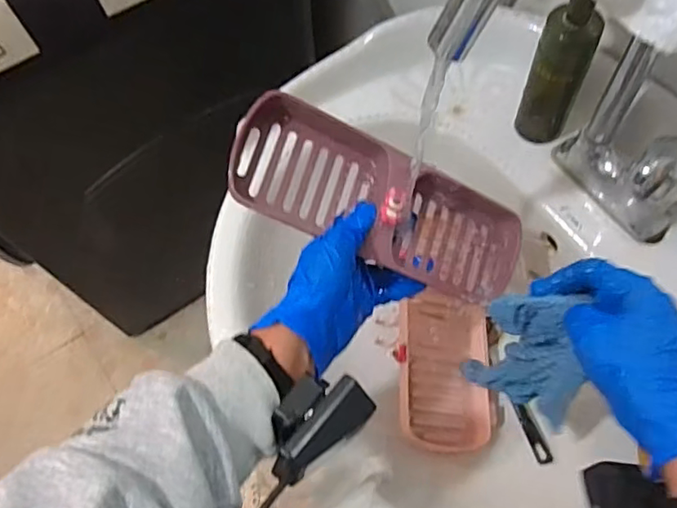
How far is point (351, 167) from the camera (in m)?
0.442
